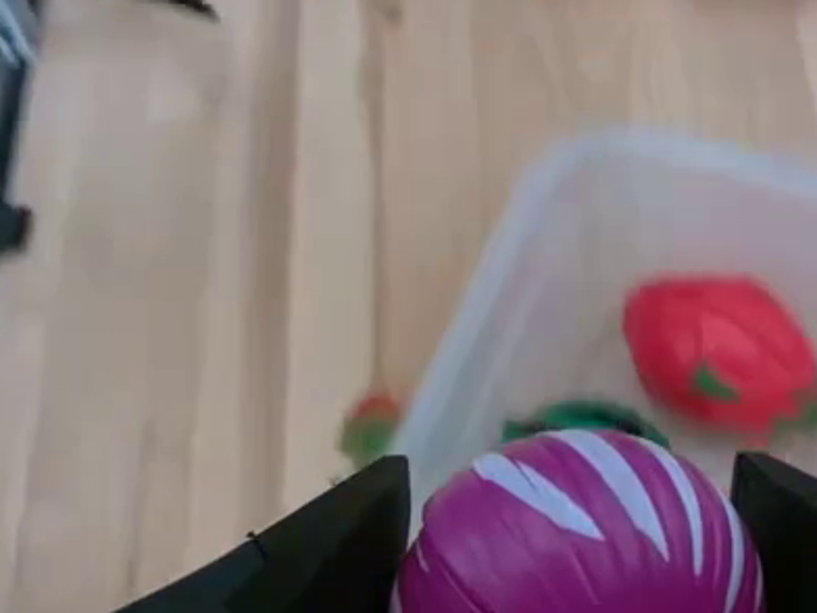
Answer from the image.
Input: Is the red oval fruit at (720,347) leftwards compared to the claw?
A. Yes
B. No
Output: B
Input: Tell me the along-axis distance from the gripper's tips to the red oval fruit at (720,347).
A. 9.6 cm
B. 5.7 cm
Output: A
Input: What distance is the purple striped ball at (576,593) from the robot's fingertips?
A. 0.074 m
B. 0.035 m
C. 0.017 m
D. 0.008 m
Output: B
